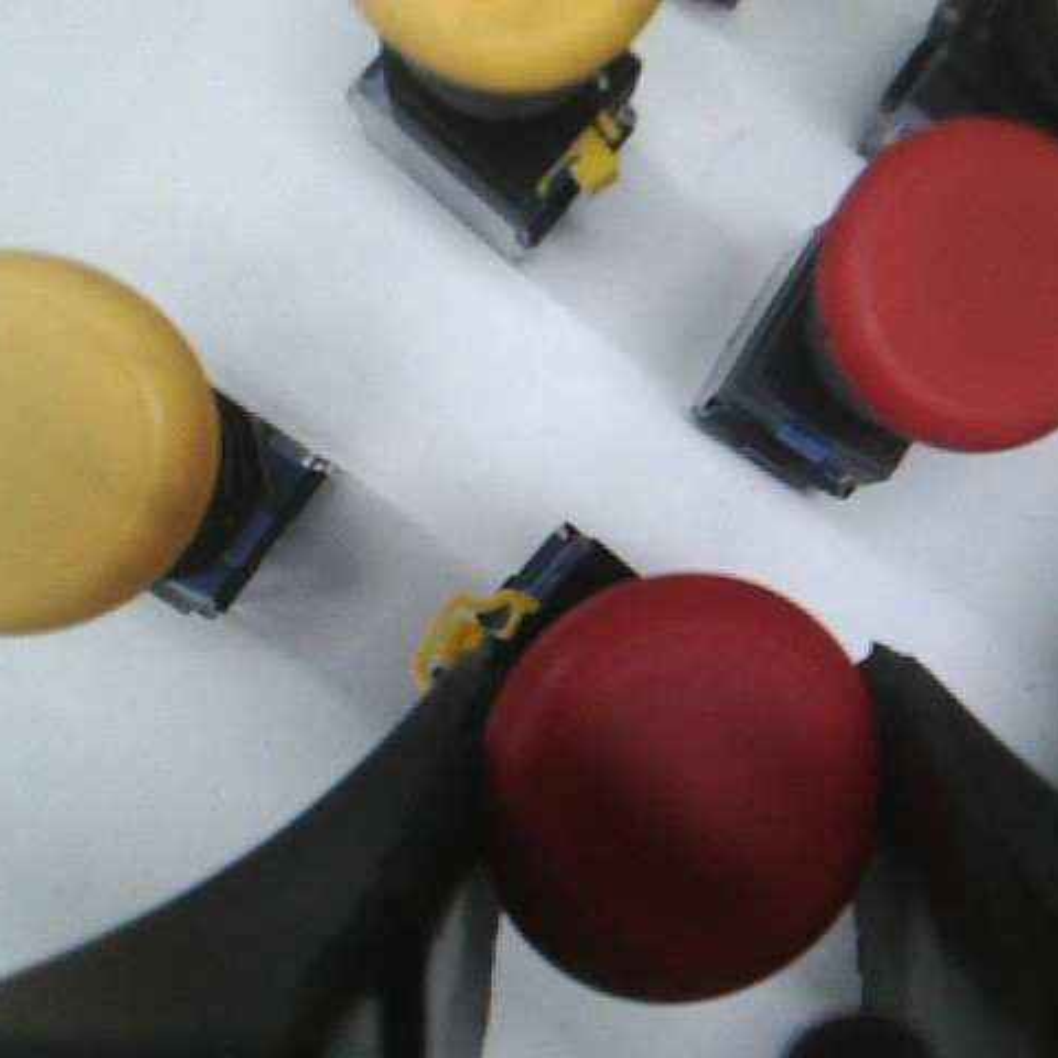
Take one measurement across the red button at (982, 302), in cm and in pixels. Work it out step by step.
True size: about 3.8 cm
Endpoints: (902, 141), (1047, 431)
Apparent size = sqrt((1047 - 902)^2 + (431 - 141)^2) = 324 px
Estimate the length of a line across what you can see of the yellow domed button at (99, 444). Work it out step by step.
True size: about 3.4 cm
Endpoints: (99, 274), (99, 613)
Apparent size = 613 - 274 = 339 px
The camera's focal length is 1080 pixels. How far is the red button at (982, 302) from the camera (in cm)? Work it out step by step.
Depth = focal length * true size / apparent size = 1080 * 3.8 / 324 = 12.7 cm
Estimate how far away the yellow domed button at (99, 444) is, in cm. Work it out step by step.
Depth = focal length * true size / apparent size = 1080 * 3.4 / 339 = 10.8 cm
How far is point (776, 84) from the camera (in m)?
0.199
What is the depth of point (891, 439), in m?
0.161
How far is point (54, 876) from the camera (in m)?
0.172
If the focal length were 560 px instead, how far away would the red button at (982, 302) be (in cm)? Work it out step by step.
Depth = focal length * true size / apparent size = 560 * 3.8 / 324 = 6.6 cm
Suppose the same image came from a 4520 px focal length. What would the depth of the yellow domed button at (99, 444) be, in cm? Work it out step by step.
Depth = focal length * true size / apparent size = 4520 * 3.4 / 339 = 45.3 cm
